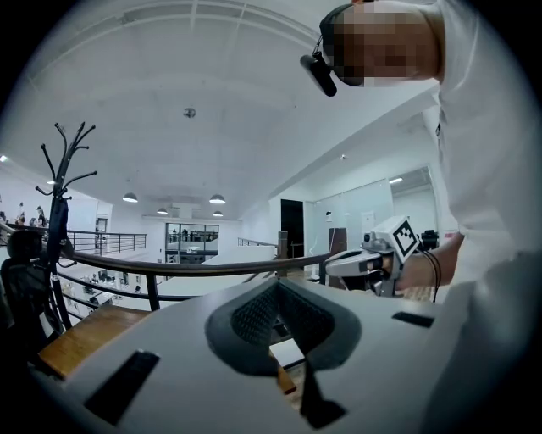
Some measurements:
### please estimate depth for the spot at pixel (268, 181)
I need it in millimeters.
Somewhere near 3029 mm.

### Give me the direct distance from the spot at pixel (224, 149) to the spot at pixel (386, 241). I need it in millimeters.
Roughly 4009 mm in a straight line.

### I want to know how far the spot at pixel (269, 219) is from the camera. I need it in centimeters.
382.3 cm.

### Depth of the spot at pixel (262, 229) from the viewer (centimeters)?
I'd say 424.7 cm.

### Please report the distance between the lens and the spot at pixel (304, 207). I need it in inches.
Looks like 173.3 in.

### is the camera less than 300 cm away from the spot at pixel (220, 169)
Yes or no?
No

